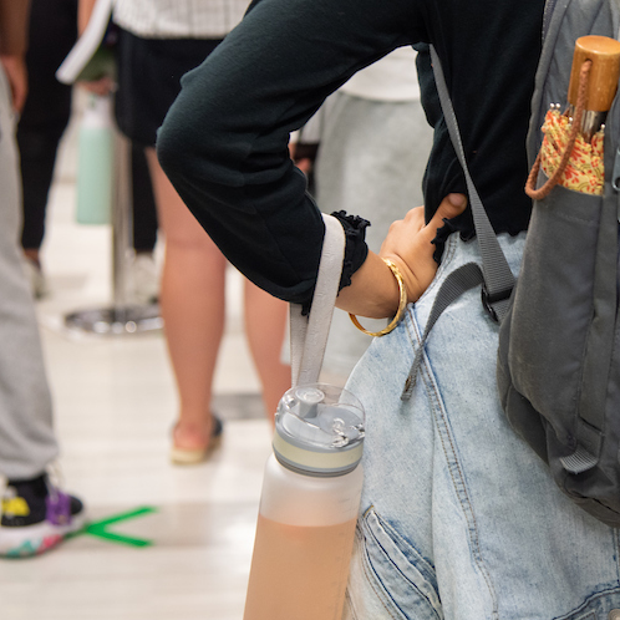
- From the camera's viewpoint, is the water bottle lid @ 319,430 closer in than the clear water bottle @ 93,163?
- Yep.
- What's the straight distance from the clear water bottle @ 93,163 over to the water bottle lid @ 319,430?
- 2.26 metres.
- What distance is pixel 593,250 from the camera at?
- 1.48 metres.
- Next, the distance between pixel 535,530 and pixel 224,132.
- 0.38 metres.
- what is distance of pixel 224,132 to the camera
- 1.52 metres.
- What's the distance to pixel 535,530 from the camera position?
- 1.58 metres.
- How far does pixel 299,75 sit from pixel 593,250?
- 0.25 metres.
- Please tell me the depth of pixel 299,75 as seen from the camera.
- 1.53 metres.
